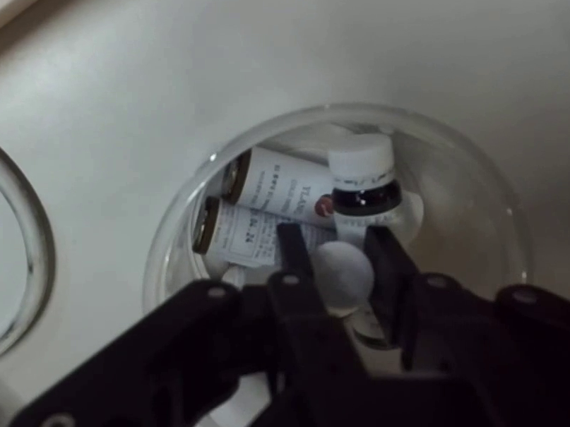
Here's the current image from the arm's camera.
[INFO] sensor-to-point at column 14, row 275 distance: 22 centimeters
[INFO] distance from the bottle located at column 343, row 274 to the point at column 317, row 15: 10 centimeters
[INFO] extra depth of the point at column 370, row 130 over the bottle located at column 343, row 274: 5 centimeters
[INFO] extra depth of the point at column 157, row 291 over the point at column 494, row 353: 13 centimeters
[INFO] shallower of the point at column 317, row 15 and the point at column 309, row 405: the point at column 309, row 405
